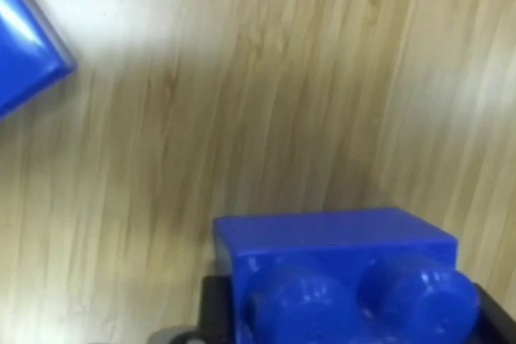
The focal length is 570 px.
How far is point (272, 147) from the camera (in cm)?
17.8
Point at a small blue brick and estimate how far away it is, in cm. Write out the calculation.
Location: (348, 282)
Opposite edges: (233, 298), (472, 285)
Size in pixels = sqrt((472 - 233)**2 + (298 - 285)**2) = 239 px
True size ~ 5.9 cm
Depth = focal length * true size / size in pixels = 570 * 5.9 / 239 = 14.1 cm
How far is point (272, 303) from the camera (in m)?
0.136
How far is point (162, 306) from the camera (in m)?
0.188
